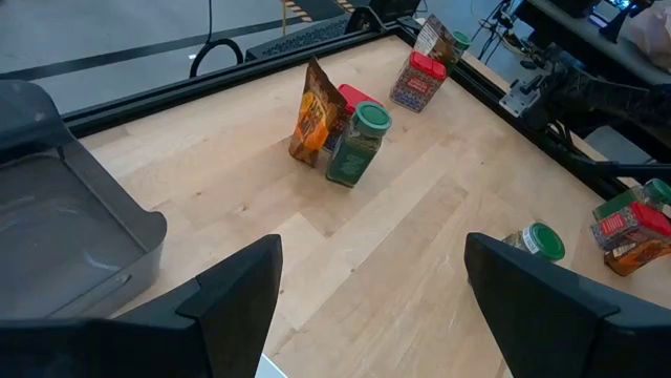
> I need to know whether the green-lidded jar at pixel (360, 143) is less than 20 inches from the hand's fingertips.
Yep
